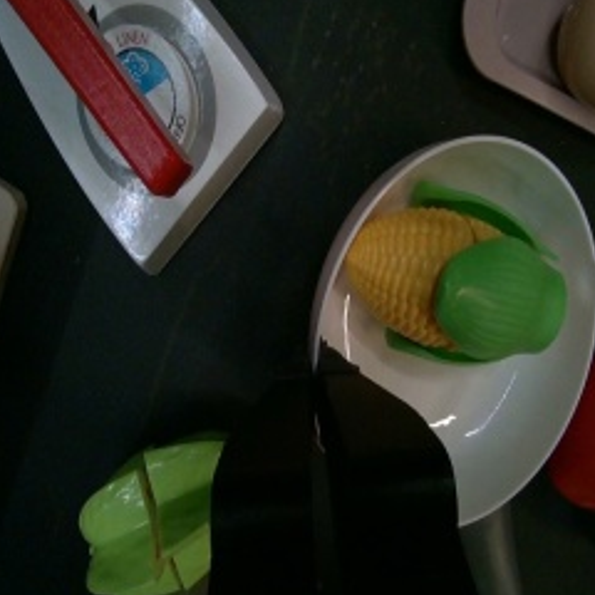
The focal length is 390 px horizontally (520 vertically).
Point [385, 378] and point [437, 494]: which one is nearer to the camera?
=> point [437, 494]
How far into the scene is point [254, 504], counting from the camera (cm)? Digits only.
=> 7.0
Report the depth value at point [420, 402]. Give it in cm. Digits only.
=> 17.6
Estimate the true distance between point [420, 402] and point [254, 504]. Give it in cm. Digits only.
=> 12.4
